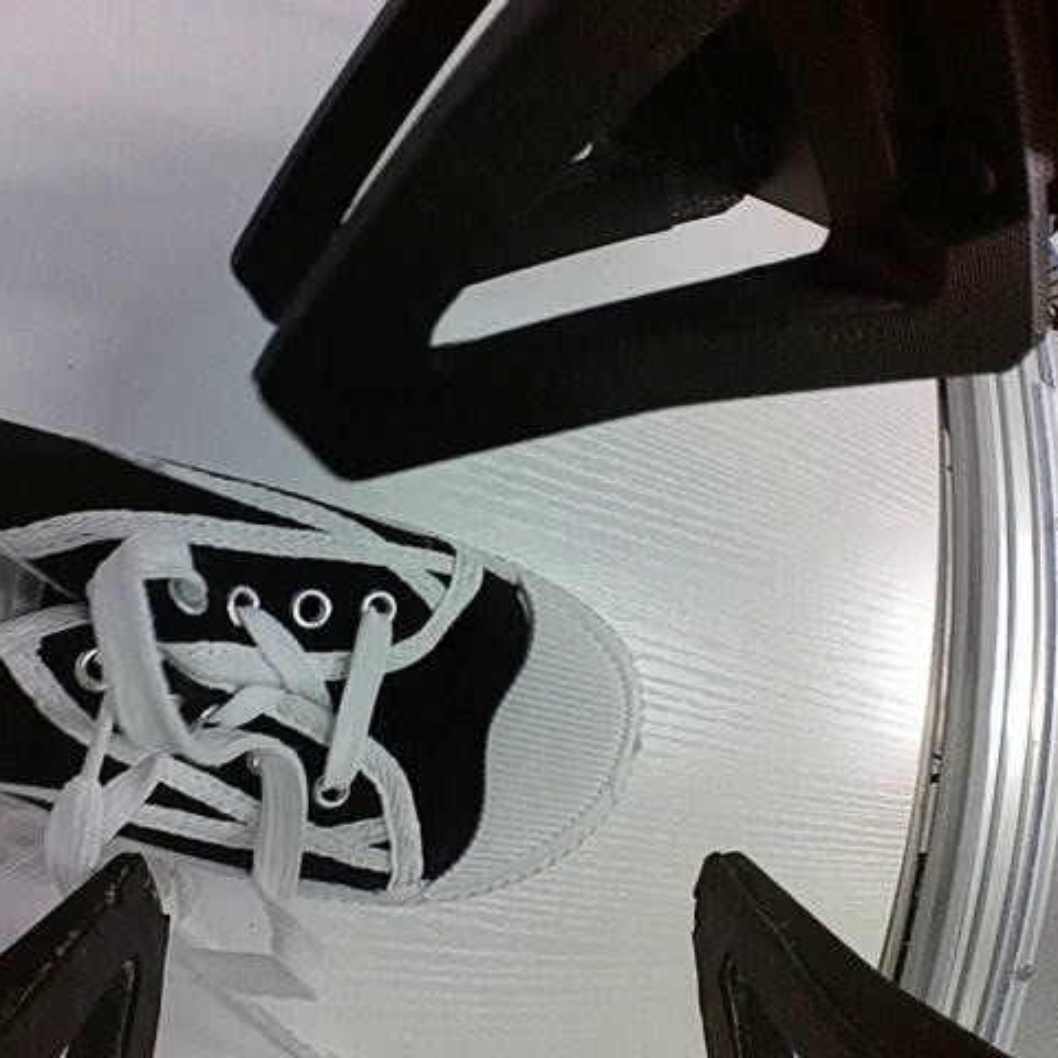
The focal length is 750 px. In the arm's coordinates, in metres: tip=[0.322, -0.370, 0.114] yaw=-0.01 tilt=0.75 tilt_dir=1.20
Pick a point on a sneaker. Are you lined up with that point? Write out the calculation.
Sneaker: pixel (223, 673)
Going straight down, the gripper lands at: (340, 830)
Error right in the picture ≈ -0.026 m
Error up in the picture ≈ 0.033 m
Picture right, in the arm's axes = (cos(yaw), sin(yaw)) = (cos(-0.01), sin(-0.01)) = (1.000, -0.010)
Picture up, in the arm's axes = (-sin(yaw), cos(yaw)) = (0.010, 1.000)
Move = error right × picture right + error up × picture up = -0.026 × (1.000, -0.010) + 0.033 × (0.010, 1.000) = (-0.026, 0.033) m
New position = tip + move = (0.322, -0.370) + (-0.026, 0.033) = (0.296, -0.337) m
Distance to move = √((-0.026)² + 0.033²) = 0.042 m
Lined up (within 0.02 m)? 0.042 ≥ 0.02, so no
